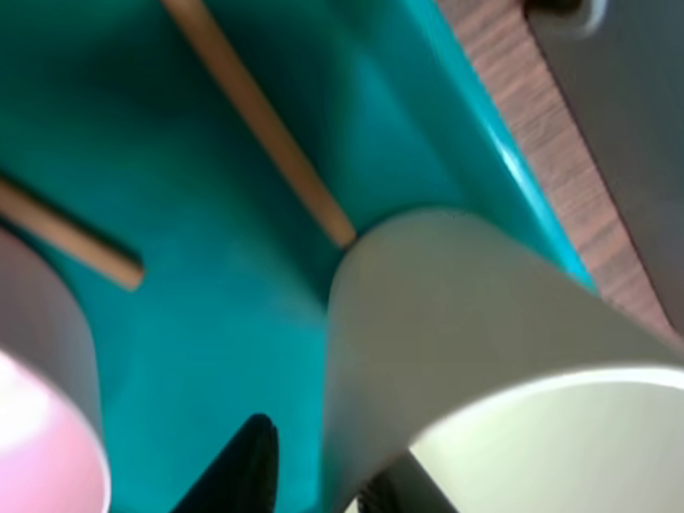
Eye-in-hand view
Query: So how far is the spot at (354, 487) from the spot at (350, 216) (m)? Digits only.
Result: 0.077
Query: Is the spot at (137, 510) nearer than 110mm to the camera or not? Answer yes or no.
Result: No.
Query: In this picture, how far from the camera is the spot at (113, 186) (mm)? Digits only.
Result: 124
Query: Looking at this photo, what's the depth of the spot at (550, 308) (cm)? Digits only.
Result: 9.1
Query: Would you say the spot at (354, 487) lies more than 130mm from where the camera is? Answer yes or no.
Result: No.
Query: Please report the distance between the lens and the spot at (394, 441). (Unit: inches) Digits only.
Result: 3.1
